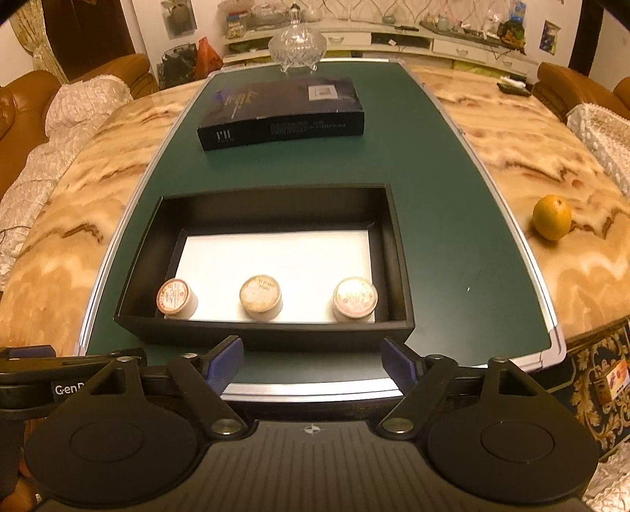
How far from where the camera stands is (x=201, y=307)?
0.29 metres

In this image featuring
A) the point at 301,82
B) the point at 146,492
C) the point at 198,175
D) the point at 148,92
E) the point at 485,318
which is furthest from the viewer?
the point at 148,92

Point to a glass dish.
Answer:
(297, 43)

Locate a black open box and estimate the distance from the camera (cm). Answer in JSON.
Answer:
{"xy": [398, 252], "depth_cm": 24.9}

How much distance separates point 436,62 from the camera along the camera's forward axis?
1.58m

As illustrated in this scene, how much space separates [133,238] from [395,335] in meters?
0.36

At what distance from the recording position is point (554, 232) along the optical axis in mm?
300

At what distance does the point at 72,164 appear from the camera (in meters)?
0.55

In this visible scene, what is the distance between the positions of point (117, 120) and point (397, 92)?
0.78 m

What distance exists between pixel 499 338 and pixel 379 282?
0.475ft

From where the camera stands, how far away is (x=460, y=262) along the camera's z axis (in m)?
0.30

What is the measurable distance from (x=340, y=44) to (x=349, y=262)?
1.94 m

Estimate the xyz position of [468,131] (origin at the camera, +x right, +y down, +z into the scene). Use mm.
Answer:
(313, -280, 479)

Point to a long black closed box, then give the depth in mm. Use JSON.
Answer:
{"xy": [282, 112], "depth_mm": 414}

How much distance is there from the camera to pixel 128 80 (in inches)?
41.19

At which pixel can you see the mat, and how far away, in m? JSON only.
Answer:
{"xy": [445, 221], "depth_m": 0.339}

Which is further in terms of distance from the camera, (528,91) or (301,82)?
(528,91)

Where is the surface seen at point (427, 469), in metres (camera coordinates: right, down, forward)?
(0.021, 0.036, 0.042)

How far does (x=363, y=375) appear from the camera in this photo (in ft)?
0.82

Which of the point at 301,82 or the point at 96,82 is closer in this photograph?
the point at 301,82

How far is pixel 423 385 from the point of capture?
0.07 m

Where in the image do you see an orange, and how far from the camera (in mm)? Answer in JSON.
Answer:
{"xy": [552, 217], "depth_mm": 293}
